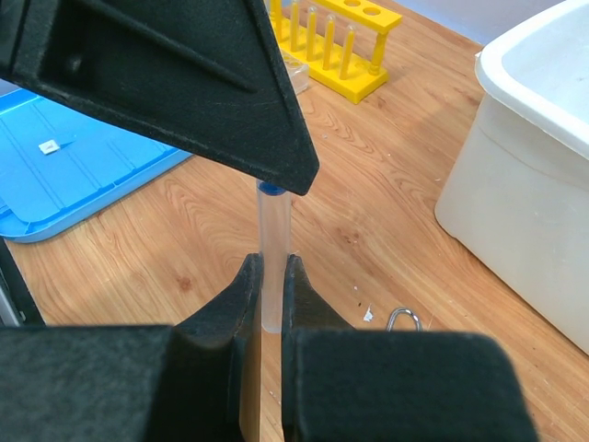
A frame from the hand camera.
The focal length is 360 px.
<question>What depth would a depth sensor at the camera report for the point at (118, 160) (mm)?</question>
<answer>The depth is 417 millimeters.</answer>
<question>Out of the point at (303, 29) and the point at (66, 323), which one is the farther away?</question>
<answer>The point at (303, 29).</answer>
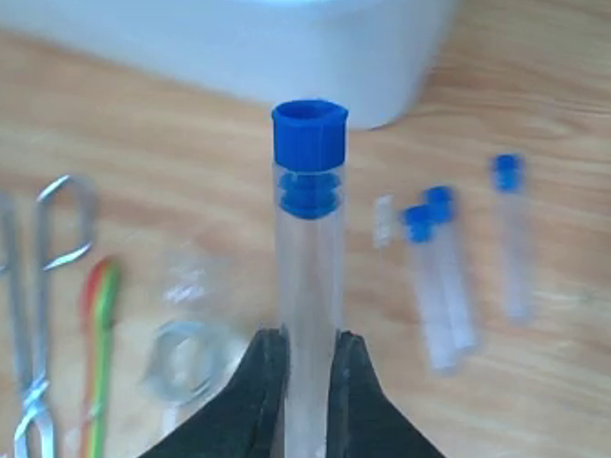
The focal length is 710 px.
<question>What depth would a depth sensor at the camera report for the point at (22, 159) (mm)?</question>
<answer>The depth is 411 millimeters.</answer>
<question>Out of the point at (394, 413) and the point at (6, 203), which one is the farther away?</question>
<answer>The point at (6, 203).</answer>
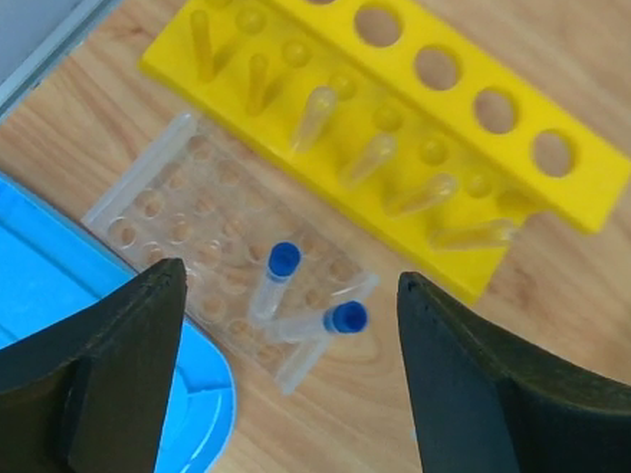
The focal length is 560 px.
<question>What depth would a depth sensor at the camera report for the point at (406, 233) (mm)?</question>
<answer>The depth is 315 millimeters.</answer>
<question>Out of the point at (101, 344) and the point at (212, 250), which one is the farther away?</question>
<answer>The point at (212, 250).</answer>
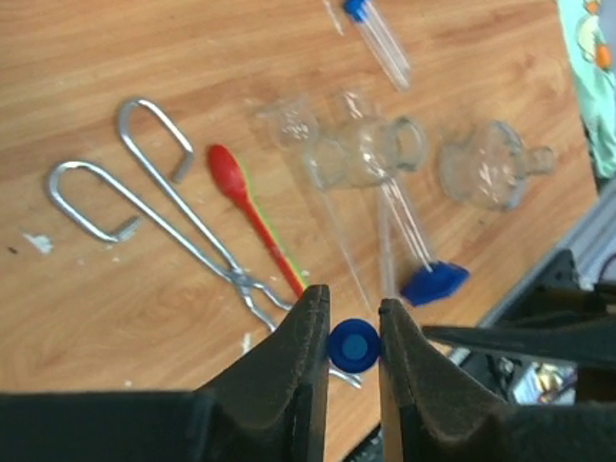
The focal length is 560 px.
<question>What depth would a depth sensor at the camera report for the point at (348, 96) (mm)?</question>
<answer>The depth is 415 millimeters.</answer>
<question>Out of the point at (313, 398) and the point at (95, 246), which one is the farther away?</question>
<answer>The point at (95, 246).</answer>
